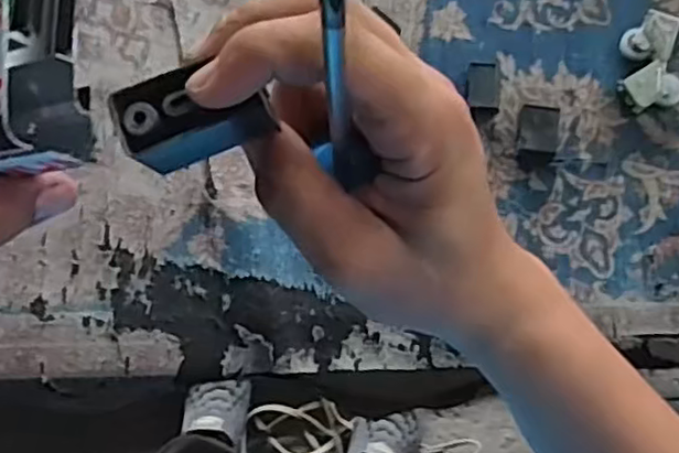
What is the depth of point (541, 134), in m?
0.609
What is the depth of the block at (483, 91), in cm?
63.1
